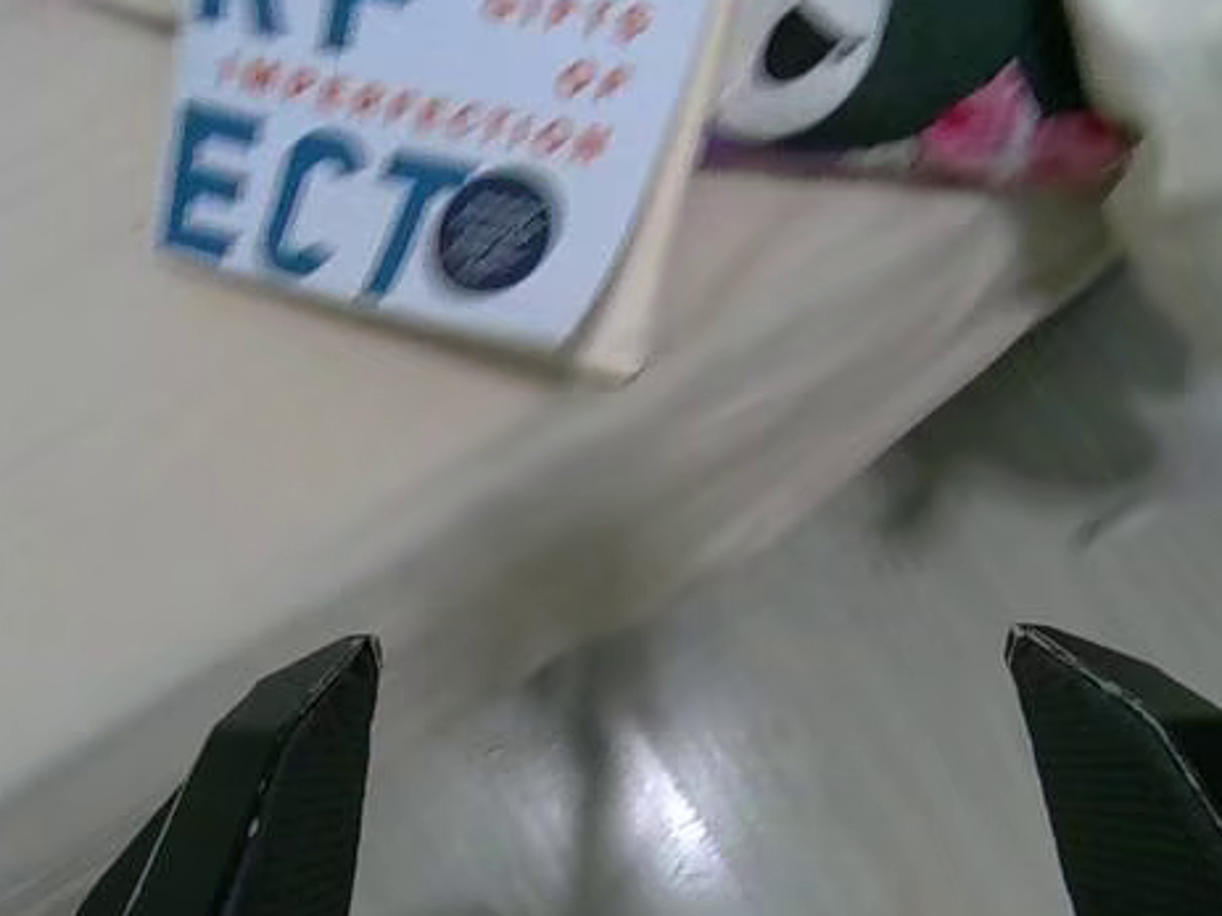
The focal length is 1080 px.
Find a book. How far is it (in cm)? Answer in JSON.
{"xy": [450, 114], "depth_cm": 23.2}
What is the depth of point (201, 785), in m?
0.08
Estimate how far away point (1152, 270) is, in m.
0.29
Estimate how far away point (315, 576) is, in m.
0.25
